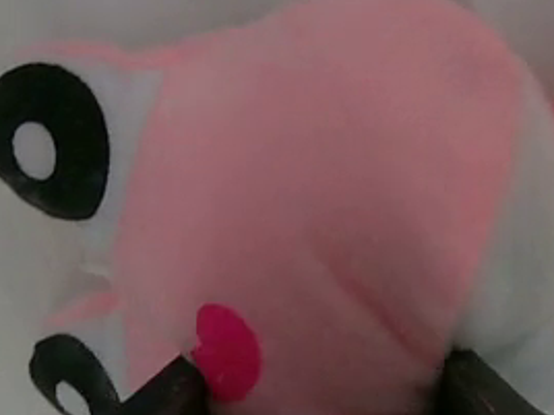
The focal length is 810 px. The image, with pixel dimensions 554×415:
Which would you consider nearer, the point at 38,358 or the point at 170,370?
the point at 170,370

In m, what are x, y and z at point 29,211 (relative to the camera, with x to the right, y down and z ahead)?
(-0.059, 0.001, 0.197)

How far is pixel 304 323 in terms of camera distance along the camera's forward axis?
11.7 centimetres

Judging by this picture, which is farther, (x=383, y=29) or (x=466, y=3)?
(x=466, y=3)

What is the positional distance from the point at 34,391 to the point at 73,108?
9.5cm

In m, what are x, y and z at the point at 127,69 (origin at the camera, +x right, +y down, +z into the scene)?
(-0.024, -0.022, 0.132)

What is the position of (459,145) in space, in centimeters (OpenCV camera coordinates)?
(2.6, -0.9, 11.4)

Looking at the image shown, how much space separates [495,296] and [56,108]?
7.5 centimetres

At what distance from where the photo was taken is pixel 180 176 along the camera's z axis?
0.404 ft

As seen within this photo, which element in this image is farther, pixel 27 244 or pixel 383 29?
pixel 27 244

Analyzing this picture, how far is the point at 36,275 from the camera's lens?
198 mm

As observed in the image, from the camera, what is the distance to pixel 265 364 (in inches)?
4.71

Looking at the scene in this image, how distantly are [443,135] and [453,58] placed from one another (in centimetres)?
1.2

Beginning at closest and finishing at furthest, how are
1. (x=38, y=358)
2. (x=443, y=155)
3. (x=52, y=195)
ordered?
1. (x=443, y=155)
2. (x=52, y=195)
3. (x=38, y=358)

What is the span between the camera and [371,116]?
0.115 metres

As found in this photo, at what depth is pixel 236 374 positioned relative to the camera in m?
0.121

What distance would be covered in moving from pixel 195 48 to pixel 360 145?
3.3 cm

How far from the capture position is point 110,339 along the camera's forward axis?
0.166 metres

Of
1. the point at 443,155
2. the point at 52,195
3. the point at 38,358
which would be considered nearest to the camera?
the point at 443,155

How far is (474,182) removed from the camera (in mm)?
114

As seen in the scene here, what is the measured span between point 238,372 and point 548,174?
55 mm

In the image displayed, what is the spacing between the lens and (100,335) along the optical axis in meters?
0.169

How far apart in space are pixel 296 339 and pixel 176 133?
0.036 m
